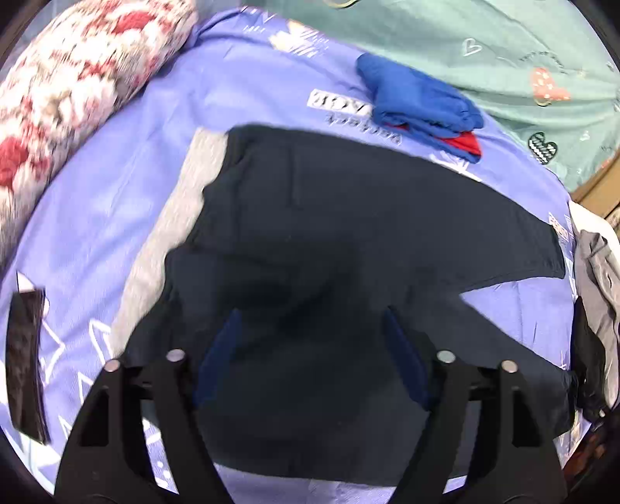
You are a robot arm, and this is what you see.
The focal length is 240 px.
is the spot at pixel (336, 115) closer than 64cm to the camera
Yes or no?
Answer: Yes.
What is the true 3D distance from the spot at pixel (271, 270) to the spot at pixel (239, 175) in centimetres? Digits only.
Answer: 8.4
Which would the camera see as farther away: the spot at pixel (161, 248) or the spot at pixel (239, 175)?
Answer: spot at pixel (239, 175)
